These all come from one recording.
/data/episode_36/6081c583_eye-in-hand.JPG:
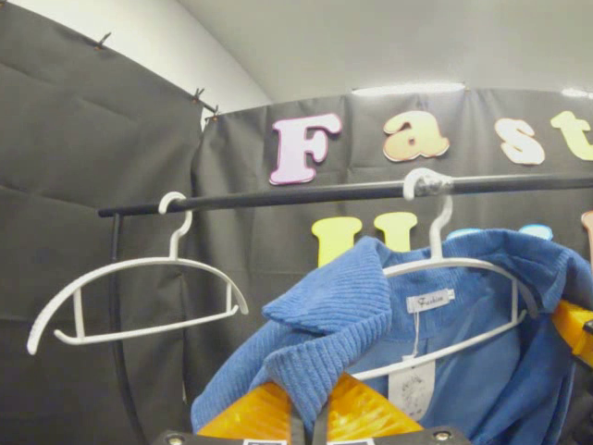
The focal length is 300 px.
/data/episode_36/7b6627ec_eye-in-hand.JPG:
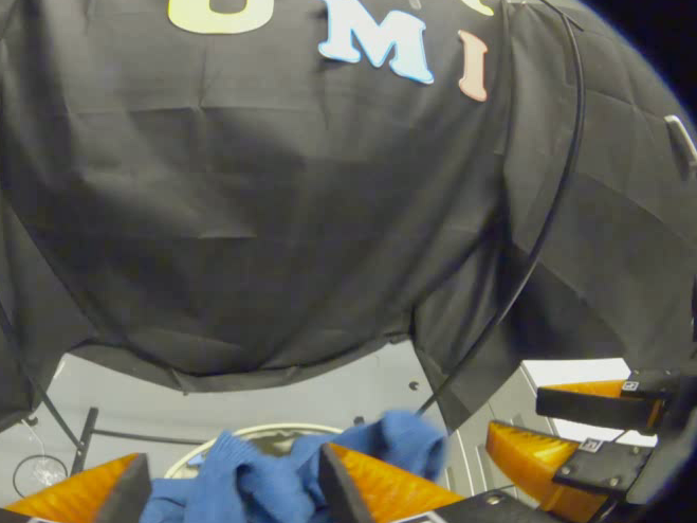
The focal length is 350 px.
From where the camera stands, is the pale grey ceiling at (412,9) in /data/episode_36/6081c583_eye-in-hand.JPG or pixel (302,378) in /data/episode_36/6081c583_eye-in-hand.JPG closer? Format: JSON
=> {"answer": "pixel (302,378) in /data/episode_36/6081c583_eye-in-hand.JPG"}
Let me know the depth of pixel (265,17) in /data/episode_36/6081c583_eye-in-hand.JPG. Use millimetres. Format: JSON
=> {"answer_mm": 1633}
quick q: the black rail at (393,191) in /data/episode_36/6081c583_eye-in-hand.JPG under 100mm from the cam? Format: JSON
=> {"answer": false}
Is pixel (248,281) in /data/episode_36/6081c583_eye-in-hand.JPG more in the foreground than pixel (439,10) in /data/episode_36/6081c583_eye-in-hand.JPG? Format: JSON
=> {"answer": true}
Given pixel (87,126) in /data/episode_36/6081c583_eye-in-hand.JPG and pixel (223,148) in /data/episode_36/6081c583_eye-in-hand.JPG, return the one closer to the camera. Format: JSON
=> {"answer": "pixel (87,126) in /data/episode_36/6081c583_eye-in-hand.JPG"}
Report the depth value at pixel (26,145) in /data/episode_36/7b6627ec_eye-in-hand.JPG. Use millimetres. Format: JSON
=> {"answer_mm": 384}
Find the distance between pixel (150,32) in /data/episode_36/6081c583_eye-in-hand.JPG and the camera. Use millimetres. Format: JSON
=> {"answer_mm": 1134}
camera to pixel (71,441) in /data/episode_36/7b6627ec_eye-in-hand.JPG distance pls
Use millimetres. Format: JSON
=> {"answer_mm": 493}
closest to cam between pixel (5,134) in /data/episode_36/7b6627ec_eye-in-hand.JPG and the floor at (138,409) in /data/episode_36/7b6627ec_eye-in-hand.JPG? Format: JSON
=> {"answer": "pixel (5,134) in /data/episode_36/7b6627ec_eye-in-hand.JPG"}
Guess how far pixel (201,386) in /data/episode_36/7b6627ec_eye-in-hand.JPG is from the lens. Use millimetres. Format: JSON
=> {"answer_mm": 761}
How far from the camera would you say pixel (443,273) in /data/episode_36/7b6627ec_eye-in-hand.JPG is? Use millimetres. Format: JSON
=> {"answer_mm": 897}
